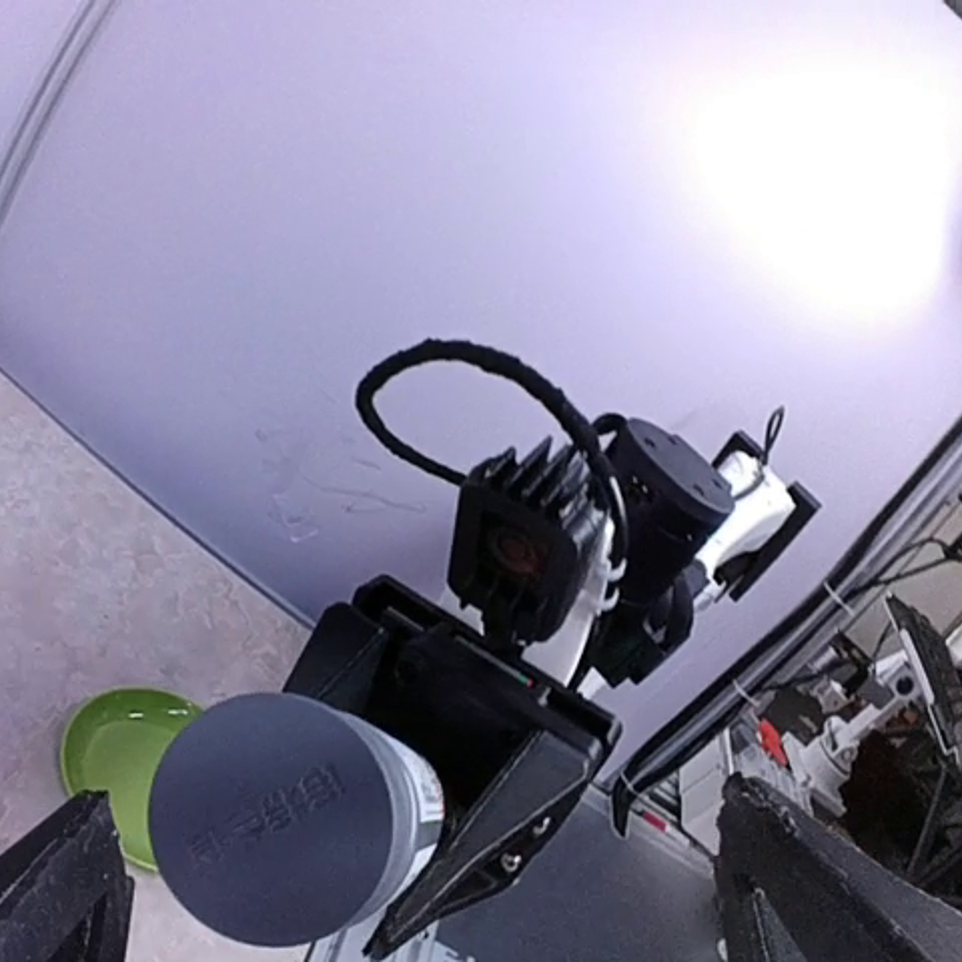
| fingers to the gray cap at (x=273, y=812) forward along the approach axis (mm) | 20 |
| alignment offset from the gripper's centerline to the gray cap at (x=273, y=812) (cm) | left 3, then down 2 |
